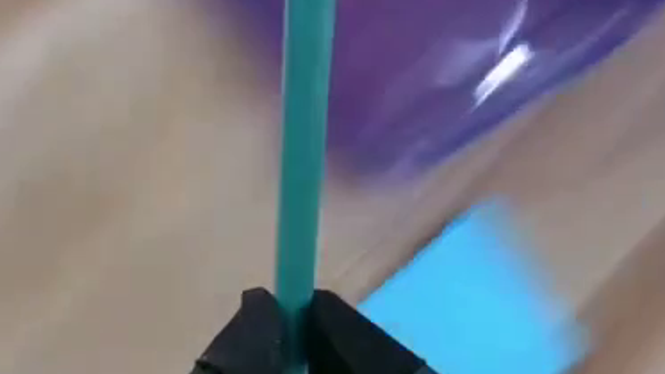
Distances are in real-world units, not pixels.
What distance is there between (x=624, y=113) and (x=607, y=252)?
0.197 ft

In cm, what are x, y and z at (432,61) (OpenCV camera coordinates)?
(3.8, -5.0, 24.0)

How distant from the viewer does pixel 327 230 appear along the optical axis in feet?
0.730

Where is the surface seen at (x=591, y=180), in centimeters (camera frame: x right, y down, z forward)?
(10.7, -0.2, 26.1)

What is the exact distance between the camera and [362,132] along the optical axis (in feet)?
0.747

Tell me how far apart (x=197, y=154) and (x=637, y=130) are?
7.47 inches

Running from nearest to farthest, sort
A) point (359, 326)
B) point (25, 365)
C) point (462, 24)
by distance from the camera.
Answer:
point (359, 326) → point (25, 365) → point (462, 24)

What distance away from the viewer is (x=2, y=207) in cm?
18.4

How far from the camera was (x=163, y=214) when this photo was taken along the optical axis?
0.202m

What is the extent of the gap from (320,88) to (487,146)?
0.560 feet

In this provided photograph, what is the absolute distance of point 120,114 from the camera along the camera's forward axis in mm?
200

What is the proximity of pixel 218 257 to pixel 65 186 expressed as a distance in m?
0.060

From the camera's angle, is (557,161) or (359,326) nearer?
(359,326)

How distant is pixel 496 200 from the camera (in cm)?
24.6

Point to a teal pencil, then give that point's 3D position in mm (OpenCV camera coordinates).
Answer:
[300,109], at (-5, -12, 88)

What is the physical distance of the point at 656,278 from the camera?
26.8 centimetres

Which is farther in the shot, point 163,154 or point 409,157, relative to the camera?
point 409,157

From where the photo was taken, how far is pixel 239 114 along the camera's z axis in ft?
0.704
